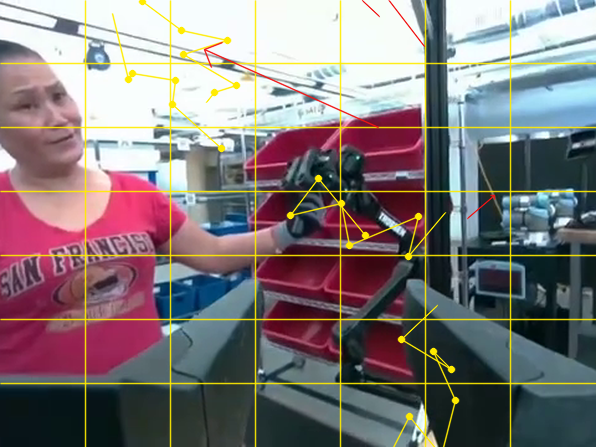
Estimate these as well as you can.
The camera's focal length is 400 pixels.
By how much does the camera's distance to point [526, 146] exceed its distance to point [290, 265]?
4.3 feet.
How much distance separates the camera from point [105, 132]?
10.2 feet.
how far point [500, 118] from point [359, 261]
10.2 feet.
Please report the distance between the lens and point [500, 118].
14.1 feet.
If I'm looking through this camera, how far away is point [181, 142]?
11.3 feet.
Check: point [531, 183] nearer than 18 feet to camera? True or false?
True.
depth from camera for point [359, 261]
7.0 feet.
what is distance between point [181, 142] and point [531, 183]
10.3 feet.
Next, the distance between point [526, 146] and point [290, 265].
8.8 feet.
